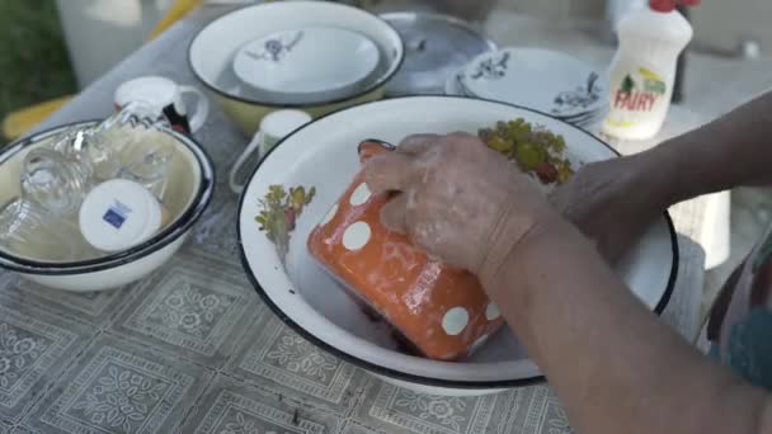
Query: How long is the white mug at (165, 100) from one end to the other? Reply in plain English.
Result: Looks like 11.1 centimeters.
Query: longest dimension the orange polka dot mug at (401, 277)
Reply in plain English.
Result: It's 18.2 centimeters long.
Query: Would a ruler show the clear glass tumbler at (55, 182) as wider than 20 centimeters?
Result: No
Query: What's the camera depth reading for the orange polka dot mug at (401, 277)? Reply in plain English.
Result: Roughly 93.4 centimeters from the viewpoint.
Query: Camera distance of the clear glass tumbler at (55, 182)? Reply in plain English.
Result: 106.8 centimeters from the camera.
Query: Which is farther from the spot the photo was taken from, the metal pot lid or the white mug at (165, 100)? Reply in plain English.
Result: The metal pot lid is farther.
